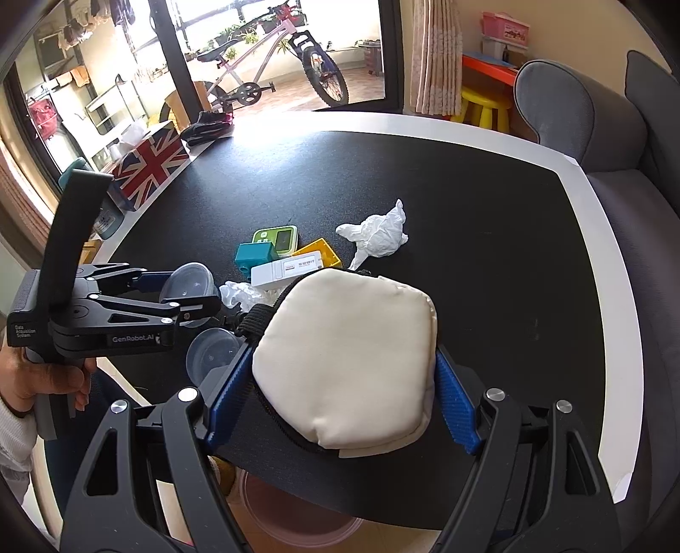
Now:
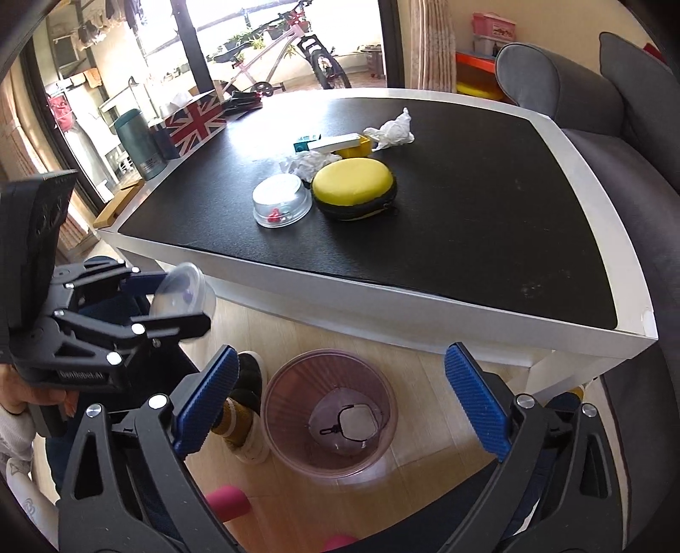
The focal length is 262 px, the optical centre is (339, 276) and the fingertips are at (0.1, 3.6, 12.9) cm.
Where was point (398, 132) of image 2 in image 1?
[384, 243]
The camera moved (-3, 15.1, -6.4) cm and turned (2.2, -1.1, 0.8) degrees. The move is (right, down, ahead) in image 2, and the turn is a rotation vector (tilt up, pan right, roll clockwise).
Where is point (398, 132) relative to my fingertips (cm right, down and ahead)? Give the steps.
In image 1: (384, 243)
Lens distortion: too large to triangulate
Depth: about 27.4 cm
Right of the camera: about 7.0 cm
Down from the camera: about -17.1 cm
Offset = (right, down, depth) - fingertips = (7.0, -17.1, 27.4) - (0.1, 3.6, 12.9) = (6.9, -20.7, 14.5) cm
Is that point where the fingertips would close? no
